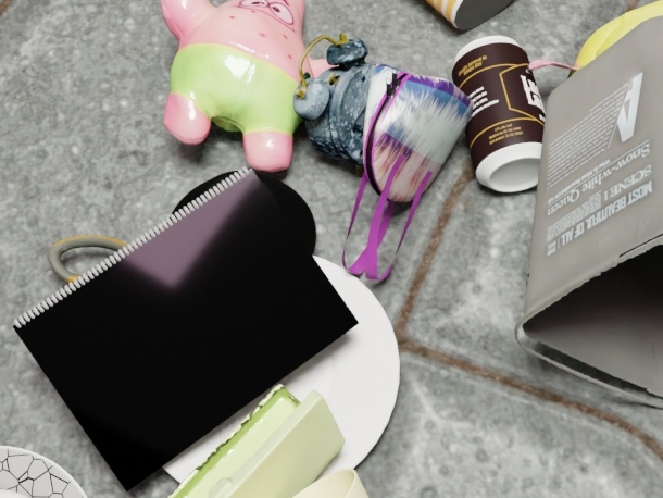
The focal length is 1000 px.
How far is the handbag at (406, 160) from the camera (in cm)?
81.8
